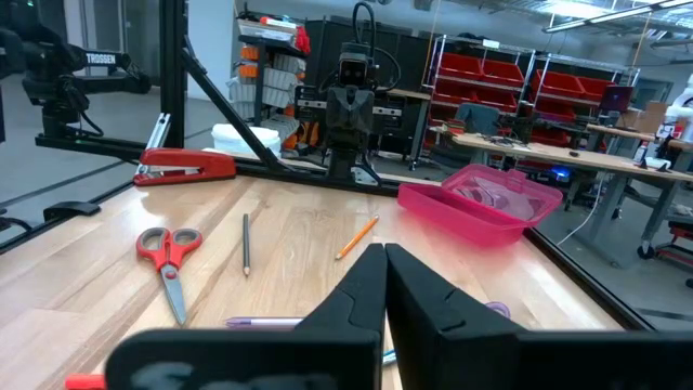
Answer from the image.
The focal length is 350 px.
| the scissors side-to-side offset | left 23 centimeters |
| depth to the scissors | 45 centimeters |
